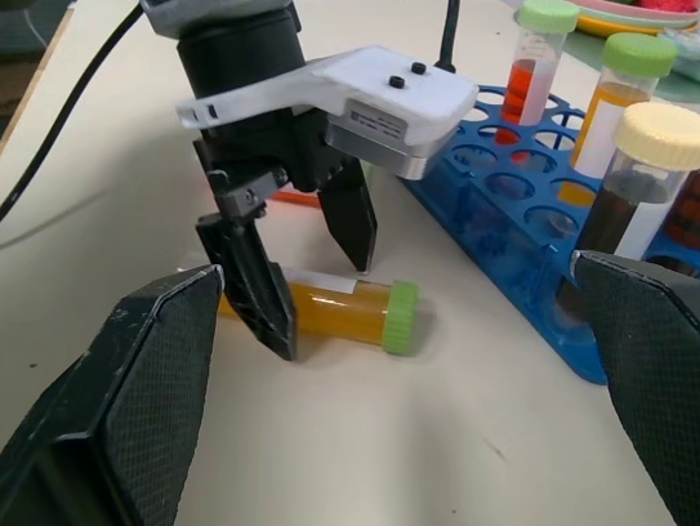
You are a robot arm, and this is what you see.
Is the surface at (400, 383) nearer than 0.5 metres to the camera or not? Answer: yep
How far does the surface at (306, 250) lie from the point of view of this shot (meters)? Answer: 0.28 metres
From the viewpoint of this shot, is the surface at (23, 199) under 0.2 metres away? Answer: nope
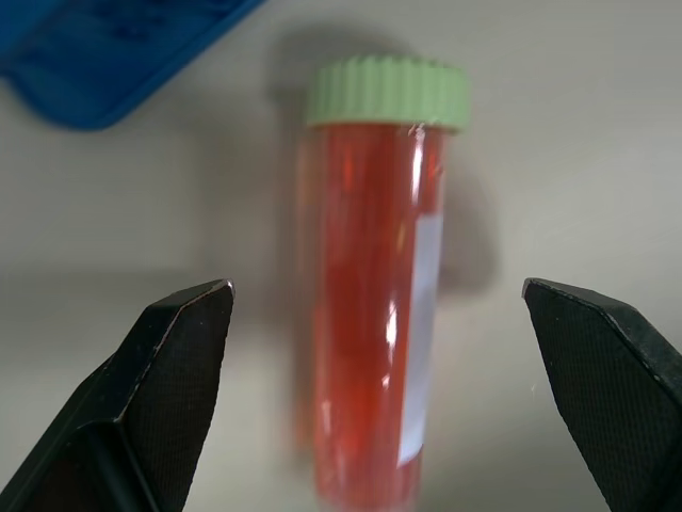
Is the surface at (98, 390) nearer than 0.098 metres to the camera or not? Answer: yep
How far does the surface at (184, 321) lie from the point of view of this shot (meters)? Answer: 0.07 metres
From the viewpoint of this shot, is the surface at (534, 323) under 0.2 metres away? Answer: yep
